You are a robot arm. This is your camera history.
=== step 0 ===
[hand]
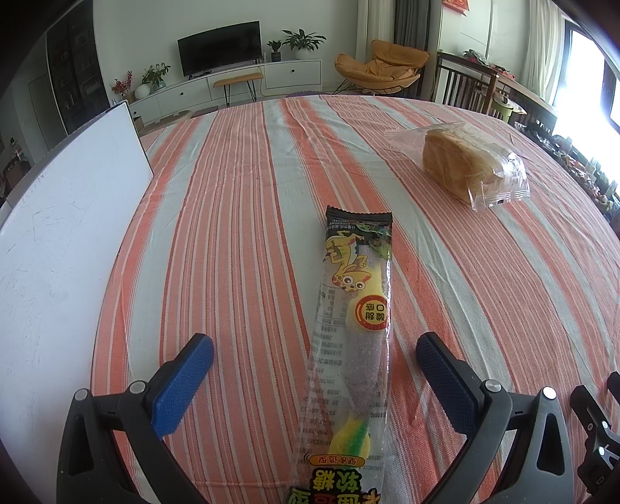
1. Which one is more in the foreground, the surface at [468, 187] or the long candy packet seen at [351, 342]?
long candy packet seen at [351, 342]
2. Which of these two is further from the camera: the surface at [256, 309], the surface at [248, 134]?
surface at [248, 134]
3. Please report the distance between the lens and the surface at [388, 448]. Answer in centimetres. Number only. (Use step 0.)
8.0
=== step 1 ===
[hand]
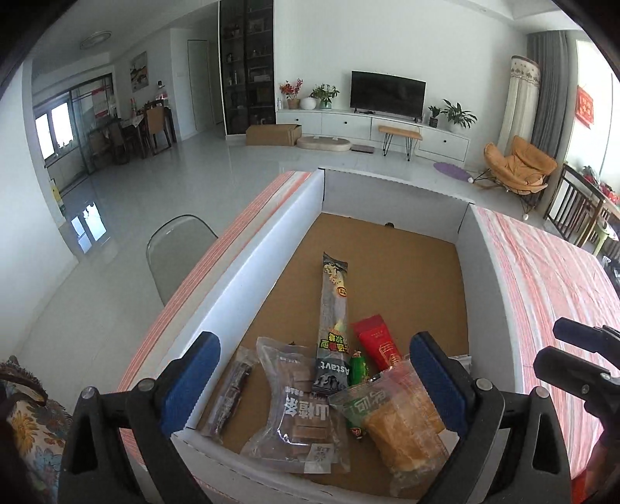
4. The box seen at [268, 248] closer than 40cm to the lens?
Yes.
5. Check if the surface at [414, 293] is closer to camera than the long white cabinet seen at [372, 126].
Yes.
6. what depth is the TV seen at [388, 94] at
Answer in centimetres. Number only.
212.3
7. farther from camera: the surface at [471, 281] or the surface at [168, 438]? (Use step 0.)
surface at [471, 281]
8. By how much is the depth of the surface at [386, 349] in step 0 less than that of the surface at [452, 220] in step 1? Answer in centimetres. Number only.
28.8
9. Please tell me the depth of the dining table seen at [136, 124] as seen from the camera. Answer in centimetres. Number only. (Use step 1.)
235.0
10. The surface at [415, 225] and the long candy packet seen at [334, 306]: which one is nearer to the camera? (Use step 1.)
long candy packet seen at [334, 306]
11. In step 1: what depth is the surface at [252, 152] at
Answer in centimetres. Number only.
248.4
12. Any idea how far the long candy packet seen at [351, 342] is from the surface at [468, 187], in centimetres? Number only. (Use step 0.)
14.9
